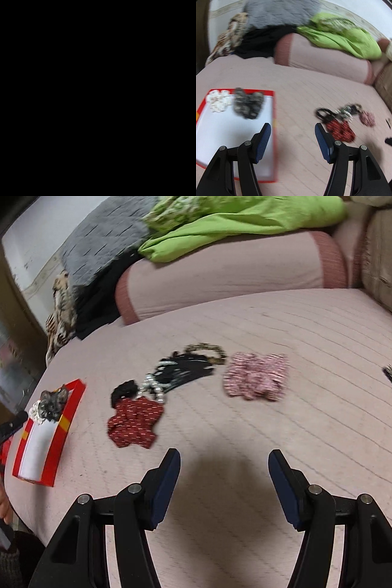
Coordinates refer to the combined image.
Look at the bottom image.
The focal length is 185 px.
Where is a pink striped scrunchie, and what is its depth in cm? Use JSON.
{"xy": [256, 376], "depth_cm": 21.5}
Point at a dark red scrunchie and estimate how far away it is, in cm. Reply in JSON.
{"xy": [133, 422], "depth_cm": 23.0}
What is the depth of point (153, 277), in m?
0.46
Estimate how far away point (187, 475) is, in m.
0.19
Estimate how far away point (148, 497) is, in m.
0.07
